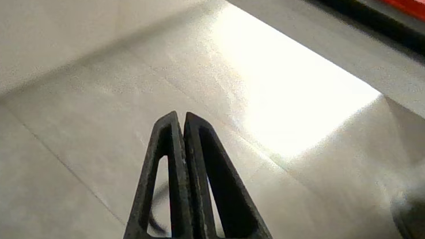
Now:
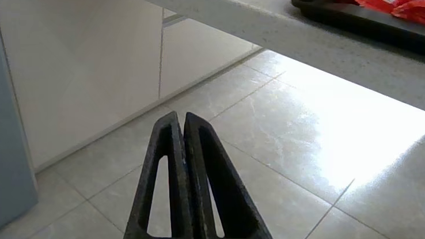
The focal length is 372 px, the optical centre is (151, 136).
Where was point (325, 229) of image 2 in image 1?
[261, 181]
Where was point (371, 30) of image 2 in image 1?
[340, 2]
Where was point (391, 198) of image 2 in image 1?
[325, 157]
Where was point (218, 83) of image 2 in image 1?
[179, 29]
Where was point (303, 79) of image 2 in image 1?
[263, 34]
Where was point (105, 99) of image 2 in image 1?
[62, 34]
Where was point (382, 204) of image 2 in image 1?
[316, 161]
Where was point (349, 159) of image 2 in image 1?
[294, 118]
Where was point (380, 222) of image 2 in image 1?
[312, 178]
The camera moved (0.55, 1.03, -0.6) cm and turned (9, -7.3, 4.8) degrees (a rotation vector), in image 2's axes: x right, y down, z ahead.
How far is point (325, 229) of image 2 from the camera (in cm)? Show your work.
Same point in image 1: (261, 181)
Lens distortion: small
Without the rotation = (261, 181) rotated by (-9, 7.3, -4.8) degrees = (326, 233)
Shift in y = 233 - 229 = 4 px, too small to triangulate
Depth by eye ≈ 117.1 cm
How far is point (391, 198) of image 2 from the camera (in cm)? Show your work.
Same point in image 1: (325, 157)
Lens distortion: small
Without the rotation = (325, 157) rotated by (-9, 7.3, -4.8) degrees = (395, 202)
Shift in x = 395 - 391 = 4 px, too small to triangulate
Depth by eye ≈ 129.1 cm
